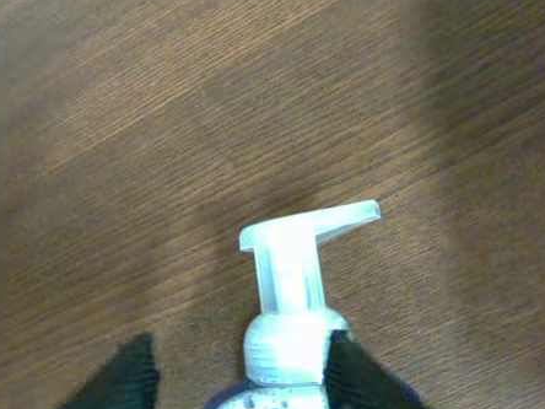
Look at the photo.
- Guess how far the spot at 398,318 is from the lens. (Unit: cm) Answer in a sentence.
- The z-distance from the camera to the spot at 398,318 is 17.5cm.
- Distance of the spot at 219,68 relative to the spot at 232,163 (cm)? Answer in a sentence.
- Between the spot at 232,163 and the spot at 219,68, the distance is 5.4cm.
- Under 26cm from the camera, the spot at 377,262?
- Yes
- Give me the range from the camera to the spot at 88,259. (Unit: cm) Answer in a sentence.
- The spot at 88,259 sits 21.1cm from the camera.
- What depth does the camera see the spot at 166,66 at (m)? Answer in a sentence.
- Along the camera's viewing axis, the spot at 166,66 is 0.220m out.
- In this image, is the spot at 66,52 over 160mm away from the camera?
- Yes
